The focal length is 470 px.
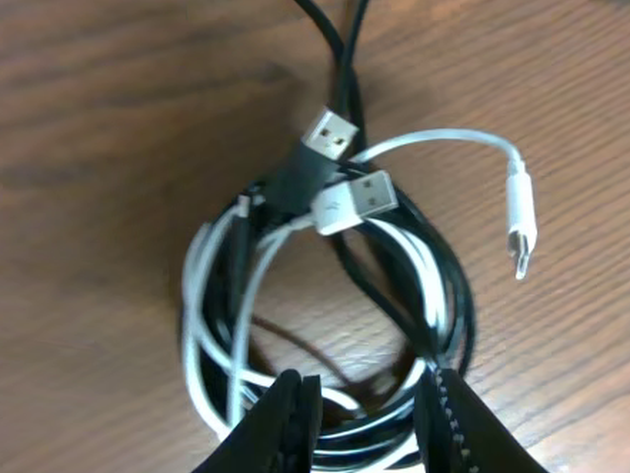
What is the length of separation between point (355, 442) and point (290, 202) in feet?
0.28

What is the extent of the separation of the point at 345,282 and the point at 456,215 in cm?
5.0

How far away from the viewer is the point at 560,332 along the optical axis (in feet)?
0.57

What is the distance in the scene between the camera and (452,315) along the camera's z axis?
0.558ft

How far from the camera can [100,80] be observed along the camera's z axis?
0.559ft

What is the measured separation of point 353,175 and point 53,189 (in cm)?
10.2

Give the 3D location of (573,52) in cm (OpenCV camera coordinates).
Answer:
(10.7, -7.7, 18.0)

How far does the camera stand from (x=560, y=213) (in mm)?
177

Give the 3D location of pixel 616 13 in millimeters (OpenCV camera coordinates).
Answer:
(128, -95, 181)

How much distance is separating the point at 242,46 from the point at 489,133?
3.91 inches

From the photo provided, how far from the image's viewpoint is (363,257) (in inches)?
6.78

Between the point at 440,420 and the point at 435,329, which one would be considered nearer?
the point at 440,420

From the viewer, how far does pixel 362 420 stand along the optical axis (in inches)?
6.36

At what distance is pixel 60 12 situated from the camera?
17.1 cm

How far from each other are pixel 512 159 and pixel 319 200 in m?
0.08

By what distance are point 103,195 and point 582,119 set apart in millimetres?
186

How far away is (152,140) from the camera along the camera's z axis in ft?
0.56

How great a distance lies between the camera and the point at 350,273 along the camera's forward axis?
170mm

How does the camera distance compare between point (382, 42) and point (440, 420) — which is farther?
point (382, 42)

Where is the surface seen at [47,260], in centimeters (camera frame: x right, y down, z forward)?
(-8.9, 0.8, 16.8)
